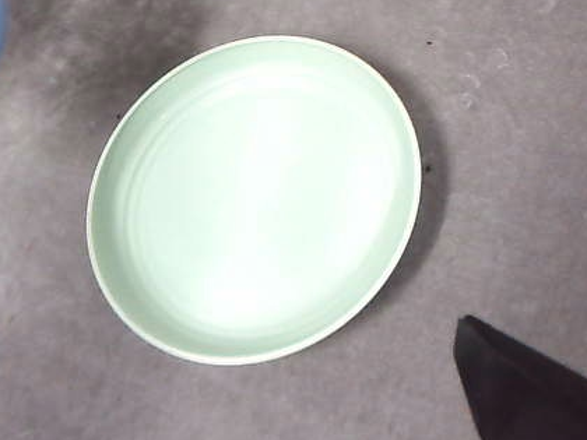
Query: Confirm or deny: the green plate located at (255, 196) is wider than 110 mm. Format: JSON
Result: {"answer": true}
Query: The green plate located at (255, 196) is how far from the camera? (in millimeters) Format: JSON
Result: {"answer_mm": 373}
